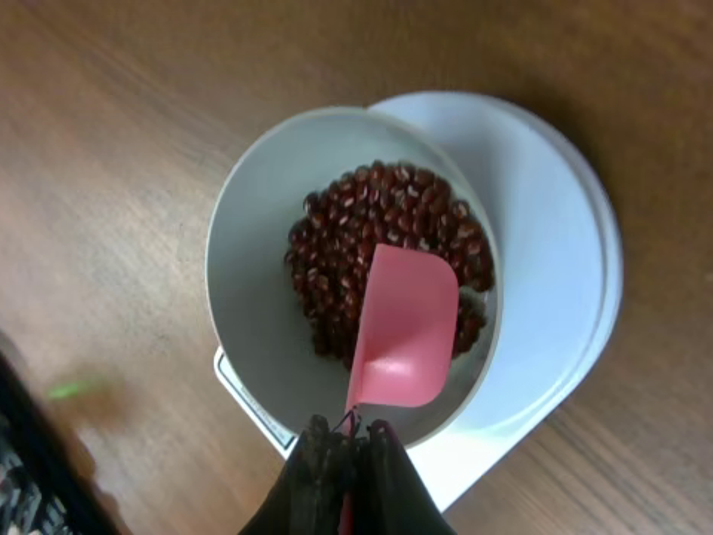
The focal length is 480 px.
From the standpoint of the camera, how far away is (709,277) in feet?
0.597

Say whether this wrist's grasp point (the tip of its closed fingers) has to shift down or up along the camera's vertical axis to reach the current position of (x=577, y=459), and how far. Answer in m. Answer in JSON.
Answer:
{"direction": "down", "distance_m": 0.051}

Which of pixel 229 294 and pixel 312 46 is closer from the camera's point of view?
pixel 229 294

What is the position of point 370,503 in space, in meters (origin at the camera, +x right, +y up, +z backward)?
(0.002, -0.031, -0.063)

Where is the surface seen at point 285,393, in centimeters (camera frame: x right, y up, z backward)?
(-2.8, -5.1, -19.5)

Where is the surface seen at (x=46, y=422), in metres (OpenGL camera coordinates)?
(-0.291, -0.146, -0.450)

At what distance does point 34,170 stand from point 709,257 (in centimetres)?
48.3

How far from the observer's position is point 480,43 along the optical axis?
21.7cm

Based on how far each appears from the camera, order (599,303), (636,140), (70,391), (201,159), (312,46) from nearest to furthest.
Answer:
(599,303) → (636,140) → (312,46) → (201,159) → (70,391)

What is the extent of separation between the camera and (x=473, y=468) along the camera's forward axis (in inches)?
8.49

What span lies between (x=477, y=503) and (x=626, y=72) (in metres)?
0.206

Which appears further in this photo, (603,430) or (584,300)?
(603,430)

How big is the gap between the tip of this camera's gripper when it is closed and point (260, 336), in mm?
118

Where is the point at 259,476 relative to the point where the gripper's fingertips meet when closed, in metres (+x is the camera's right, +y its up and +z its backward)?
(-0.064, -0.101, -0.219)

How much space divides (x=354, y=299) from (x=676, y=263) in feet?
0.422

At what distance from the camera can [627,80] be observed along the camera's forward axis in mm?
190

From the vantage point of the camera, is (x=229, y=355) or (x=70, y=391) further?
(x=70, y=391)

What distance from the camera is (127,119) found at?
1.138 ft

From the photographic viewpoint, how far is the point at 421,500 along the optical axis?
0.063 m

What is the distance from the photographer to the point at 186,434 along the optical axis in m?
0.348

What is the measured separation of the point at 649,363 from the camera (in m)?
0.195

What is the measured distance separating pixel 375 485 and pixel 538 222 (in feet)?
0.435

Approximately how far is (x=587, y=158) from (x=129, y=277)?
0.317m

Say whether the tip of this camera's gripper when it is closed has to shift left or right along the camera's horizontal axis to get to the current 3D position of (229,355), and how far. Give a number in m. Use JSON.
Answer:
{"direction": "left", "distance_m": 0.051}

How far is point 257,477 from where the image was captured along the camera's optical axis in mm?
315

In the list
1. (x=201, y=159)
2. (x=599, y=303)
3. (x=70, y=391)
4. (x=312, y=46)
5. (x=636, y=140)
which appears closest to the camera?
(x=599, y=303)

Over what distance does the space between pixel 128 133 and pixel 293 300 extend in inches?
8.52
